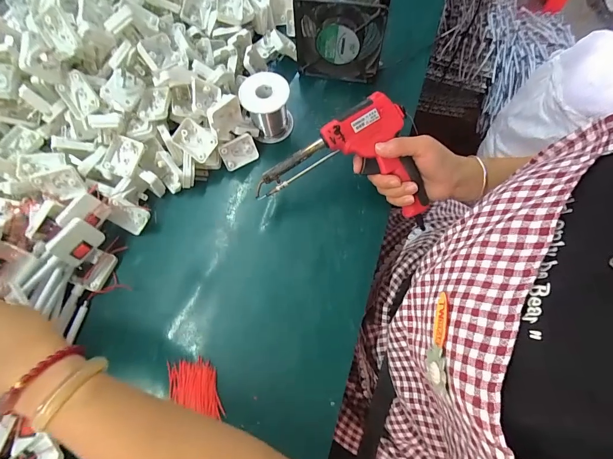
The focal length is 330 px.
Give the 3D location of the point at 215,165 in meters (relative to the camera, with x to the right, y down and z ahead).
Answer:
(-0.126, -0.089, 0.455)

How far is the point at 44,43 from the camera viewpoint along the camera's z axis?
0.379m

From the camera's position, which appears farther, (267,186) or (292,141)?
(292,141)

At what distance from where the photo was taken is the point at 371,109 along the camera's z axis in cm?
36.9

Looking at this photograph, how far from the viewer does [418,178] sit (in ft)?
1.298

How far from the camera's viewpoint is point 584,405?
0.151 m

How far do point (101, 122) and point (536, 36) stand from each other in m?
1.059

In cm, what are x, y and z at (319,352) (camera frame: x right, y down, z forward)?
(1.5, 13.9, 37.1)

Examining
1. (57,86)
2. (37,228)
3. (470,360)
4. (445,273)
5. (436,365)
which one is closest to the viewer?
(470,360)

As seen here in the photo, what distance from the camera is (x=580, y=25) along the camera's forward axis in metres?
1.415

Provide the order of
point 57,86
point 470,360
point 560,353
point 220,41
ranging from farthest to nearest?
point 220,41 > point 57,86 > point 470,360 > point 560,353

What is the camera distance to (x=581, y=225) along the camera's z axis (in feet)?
0.651

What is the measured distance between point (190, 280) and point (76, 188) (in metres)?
0.180

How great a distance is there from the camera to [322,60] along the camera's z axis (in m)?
0.482

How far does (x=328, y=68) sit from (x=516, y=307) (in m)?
0.426

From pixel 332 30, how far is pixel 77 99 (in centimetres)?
33.8

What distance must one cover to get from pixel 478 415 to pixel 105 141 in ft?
1.566

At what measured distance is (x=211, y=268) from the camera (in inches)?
16.28

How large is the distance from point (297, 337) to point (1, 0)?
671 mm

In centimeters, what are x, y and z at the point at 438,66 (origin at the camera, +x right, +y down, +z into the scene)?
(35.3, -43.5, 87.7)

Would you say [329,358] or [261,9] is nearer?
[329,358]

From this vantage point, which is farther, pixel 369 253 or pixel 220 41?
pixel 220 41

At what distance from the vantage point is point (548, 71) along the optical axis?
23.74 inches
